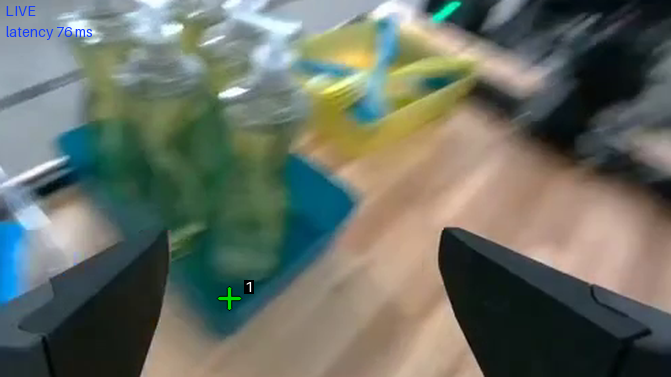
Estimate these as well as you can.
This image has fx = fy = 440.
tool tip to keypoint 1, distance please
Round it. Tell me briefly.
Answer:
From the end effector fingertips to keypoint 1 it is 13 inches.
